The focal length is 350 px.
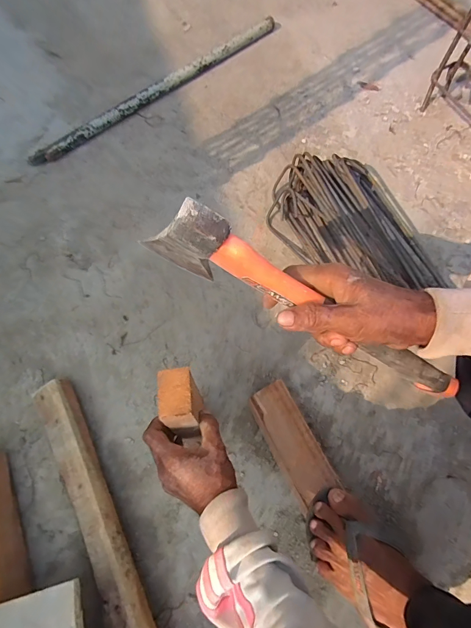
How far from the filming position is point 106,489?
0.55 metres

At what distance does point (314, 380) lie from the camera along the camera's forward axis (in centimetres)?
64.7

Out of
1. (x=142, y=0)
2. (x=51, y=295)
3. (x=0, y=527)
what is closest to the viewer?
(x=0, y=527)

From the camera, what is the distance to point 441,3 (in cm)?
103.0

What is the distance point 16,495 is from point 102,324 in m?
0.32

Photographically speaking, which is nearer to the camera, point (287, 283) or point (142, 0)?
point (287, 283)

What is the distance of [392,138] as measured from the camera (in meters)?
0.85

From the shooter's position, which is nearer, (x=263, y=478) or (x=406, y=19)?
(x=263, y=478)

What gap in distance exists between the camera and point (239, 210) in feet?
2.57

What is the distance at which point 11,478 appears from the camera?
1.933ft

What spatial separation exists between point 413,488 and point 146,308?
0.58 m

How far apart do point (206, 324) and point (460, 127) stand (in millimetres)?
794

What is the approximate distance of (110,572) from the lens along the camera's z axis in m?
0.49

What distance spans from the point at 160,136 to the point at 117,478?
30.48 inches

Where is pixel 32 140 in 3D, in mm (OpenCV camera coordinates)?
(-513, -439, 873)

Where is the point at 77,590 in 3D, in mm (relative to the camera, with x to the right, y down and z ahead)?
(-195, 342, 427)

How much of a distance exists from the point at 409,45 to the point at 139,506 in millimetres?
1318

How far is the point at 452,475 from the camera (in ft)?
1.94

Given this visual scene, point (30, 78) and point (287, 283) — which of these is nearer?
point (287, 283)

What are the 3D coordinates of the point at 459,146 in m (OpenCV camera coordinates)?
(0.539, -0.405, 0.832)

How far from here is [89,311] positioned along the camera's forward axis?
696mm

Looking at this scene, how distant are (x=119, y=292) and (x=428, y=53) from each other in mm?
1049

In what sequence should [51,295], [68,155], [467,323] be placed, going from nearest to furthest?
[467,323] < [51,295] < [68,155]
